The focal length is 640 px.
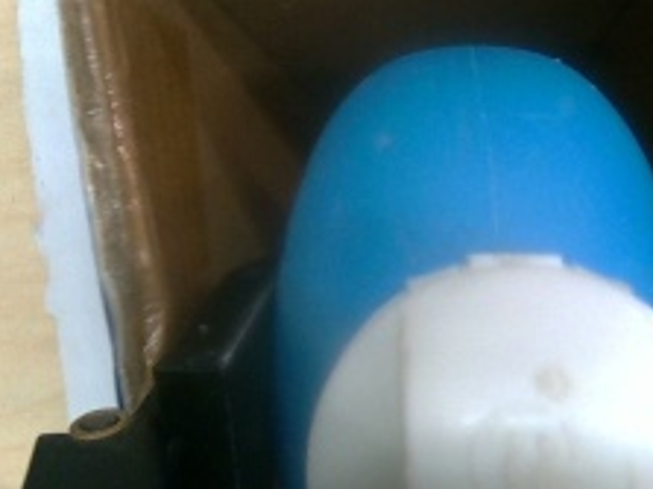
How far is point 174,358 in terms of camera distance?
2.90 inches

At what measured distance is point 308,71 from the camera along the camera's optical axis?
0.161 meters

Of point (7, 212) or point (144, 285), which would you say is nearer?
point (144, 285)

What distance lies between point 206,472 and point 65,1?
0.197ft

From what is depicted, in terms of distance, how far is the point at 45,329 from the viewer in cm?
29.5

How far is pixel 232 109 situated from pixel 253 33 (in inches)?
0.78

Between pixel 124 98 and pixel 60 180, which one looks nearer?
pixel 124 98

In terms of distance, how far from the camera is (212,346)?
7.5 centimetres

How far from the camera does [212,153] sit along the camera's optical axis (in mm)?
117

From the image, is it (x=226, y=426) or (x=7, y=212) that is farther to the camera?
(x=7, y=212)

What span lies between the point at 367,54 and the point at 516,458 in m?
0.120

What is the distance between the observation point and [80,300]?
27.8 cm

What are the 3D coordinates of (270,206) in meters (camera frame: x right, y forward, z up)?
(-0.012, 0.143, 0.008)

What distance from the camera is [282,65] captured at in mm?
155

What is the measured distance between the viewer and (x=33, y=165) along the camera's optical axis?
0.285m

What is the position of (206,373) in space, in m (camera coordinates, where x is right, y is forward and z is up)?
(-0.013, 0.071, -0.014)

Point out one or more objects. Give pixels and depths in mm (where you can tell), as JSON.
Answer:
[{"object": "blue bottle", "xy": [475, 221]}, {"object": "white cap", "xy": [519, 443], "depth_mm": 53}]
